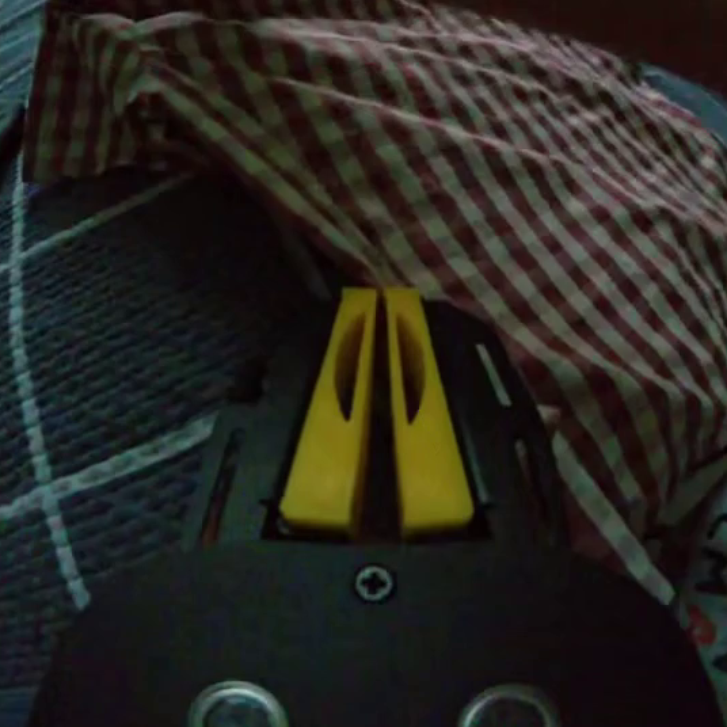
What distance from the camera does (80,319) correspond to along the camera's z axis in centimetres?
22.2

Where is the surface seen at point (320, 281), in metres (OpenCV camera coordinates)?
(-0.028, -0.052, 0.239)

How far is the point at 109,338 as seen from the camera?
0.22 m

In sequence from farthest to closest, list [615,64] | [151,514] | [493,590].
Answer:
[615,64] → [151,514] → [493,590]

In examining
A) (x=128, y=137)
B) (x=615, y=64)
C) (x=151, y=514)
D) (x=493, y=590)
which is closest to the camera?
(x=493, y=590)

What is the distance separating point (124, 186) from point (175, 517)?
0.25 meters

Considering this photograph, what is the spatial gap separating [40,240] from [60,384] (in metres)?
0.13

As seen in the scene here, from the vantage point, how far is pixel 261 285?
237mm

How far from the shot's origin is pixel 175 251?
0.793ft

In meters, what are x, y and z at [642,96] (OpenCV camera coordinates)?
(0.385, -0.344, 0.345)

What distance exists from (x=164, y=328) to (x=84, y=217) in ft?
0.45

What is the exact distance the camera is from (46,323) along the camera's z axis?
0.718 feet

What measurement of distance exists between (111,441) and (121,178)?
0.702 ft

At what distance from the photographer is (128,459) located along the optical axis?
0.659ft

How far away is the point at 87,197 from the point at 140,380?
6.99 inches

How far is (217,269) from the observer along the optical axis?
0.784ft

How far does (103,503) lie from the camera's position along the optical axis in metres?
0.19

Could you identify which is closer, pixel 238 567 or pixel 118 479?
pixel 238 567

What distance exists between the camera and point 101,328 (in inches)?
8.74

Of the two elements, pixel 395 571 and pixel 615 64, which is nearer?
pixel 395 571

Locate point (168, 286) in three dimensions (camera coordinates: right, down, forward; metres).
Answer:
(-0.131, -0.047, 0.234)

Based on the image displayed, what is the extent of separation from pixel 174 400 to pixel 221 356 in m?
0.04

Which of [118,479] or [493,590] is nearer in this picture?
[493,590]
